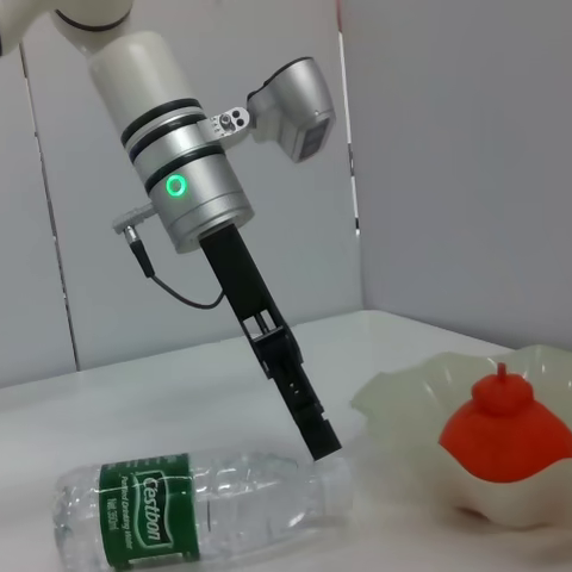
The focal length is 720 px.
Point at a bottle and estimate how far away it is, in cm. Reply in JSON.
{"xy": [216, 505], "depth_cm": 43.1}
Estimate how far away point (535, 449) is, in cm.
41.9
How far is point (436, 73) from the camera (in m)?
0.770
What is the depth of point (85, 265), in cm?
86.4
